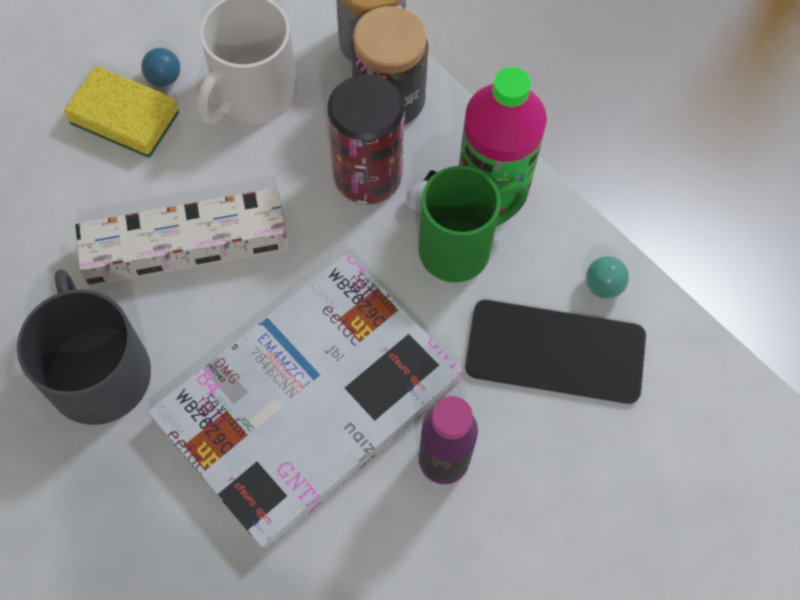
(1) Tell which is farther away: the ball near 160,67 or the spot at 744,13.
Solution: spot at 744,13
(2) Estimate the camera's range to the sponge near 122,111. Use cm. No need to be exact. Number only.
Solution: 103
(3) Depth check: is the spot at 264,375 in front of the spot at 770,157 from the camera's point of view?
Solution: Yes.
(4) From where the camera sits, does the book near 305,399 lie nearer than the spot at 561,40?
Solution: Yes.
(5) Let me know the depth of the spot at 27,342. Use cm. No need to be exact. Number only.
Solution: 89
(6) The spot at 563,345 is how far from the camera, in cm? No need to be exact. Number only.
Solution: 96
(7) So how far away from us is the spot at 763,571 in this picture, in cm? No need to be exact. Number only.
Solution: 89
